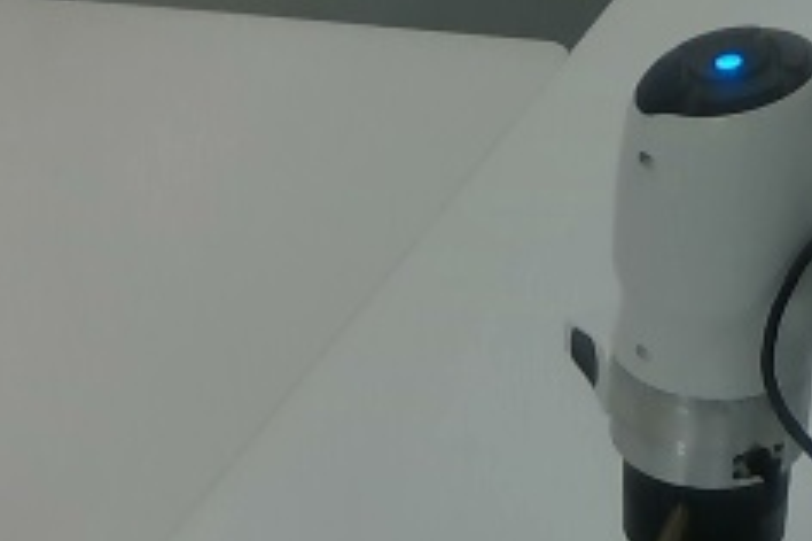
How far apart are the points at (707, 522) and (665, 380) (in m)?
0.076
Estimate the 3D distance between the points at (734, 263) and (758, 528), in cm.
14.3
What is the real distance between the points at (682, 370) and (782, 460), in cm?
6.8
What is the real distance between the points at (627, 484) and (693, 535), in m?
0.038
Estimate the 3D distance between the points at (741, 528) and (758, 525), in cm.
0.9
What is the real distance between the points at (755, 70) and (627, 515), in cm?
21.8
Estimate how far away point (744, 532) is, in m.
0.908
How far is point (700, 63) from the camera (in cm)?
80.7
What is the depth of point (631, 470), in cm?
91.4
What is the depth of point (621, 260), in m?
0.843
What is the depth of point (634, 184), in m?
0.816
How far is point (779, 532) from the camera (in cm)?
92.9
